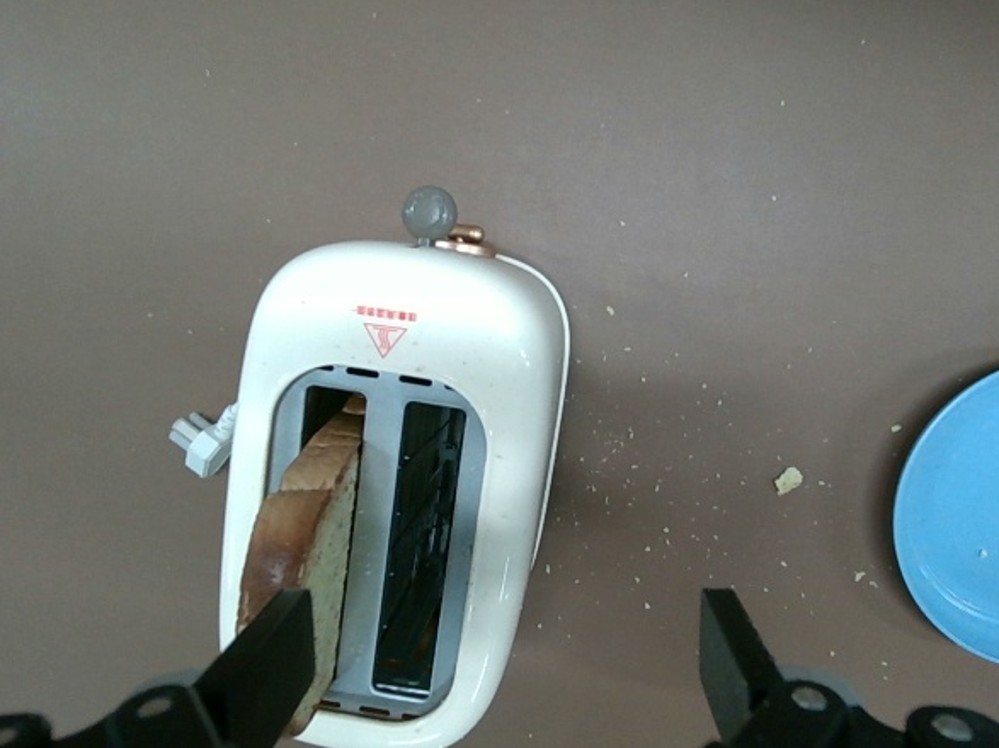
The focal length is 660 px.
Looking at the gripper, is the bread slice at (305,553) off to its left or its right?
Left

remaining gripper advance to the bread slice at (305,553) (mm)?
53 millimeters

